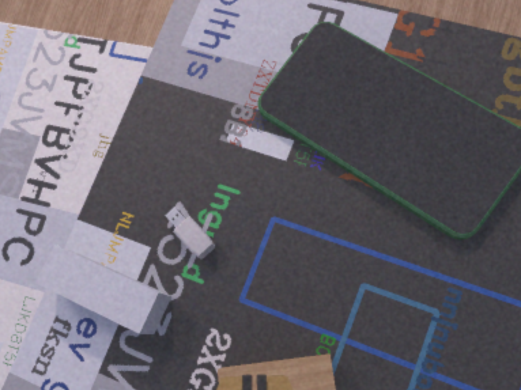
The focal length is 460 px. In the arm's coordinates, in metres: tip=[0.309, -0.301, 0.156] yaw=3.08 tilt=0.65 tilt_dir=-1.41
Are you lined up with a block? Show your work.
Block: at (301, 374)
Going straight down, the gripper lands at: (302, 358)
Offset right in the picture ≈ -0.002 m
Offset up in the picture ≈ -0.008 m
Picture right, in the arm's axes = (cos(yaw), sin(yaw)) = (cos(3.08), sin(3.08)) = (-0.998, 0.062)
Picture up, in the arm's axes = (-sin(yaw), cos(yaw)) = (-0.062, -0.998)
Move = offset right * picture right + offset up * picture up = -0.002 * (-0.998, 0.062) + (-0.008) * (-0.062, -0.998) = (0.002, 0.008) m
New position = tip + move = (0.309, -0.301) + (0.002, 0.008) = (0.311, -0.293) m
Length of the move = sqrt(0.002^2 + 0.008^2) = 0.008 m
Lined up (within 0.02 m)? 0.008 < 0.02, so yes
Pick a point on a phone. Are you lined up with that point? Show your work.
Phone: at (397, 129)
Going straight down, the gripper lands at: (302, 358)
Offset right in the picture ≈ 0.061 m
Offset up in the picture ≈ 0.133 m
Picture right, in the arm's axes = (cos(yaw), sin(yaw)) = (cos(3.08), sin(3.08)) = (-0.998, 0.062)
Picture up, in the arm's axes = (-sin(yaw), cos(yaw)) = (-0.062, -0.998)
Move = offset right * picture right + offset up * picture up = 0.061 * (-0.998, 0.062) + 0.133 * (-0.062, -0.998) = (-0.069, -0.129) m
New position = tip + move = (0.309, -0.301) + (-0.069, -0.129) = (0.240, -0.430) m
Length of the move = sqrt((-0.069)^2 + (-0.129)^2) = 0.146 m
Lined up (within 0.02 m)? 0.146 >= 0.02, so no
